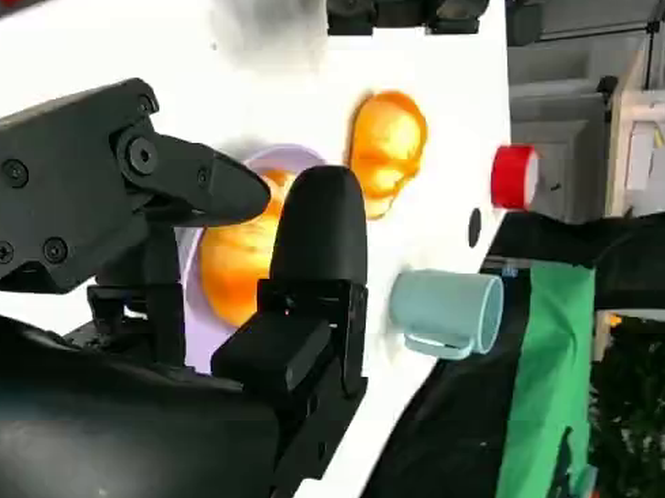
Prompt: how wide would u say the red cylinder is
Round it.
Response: It measures about 7 cm.

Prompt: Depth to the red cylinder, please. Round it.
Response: Somewhere near 77 cm.

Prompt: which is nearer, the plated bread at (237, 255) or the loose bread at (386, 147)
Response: Pretty sure it's the plated bread.

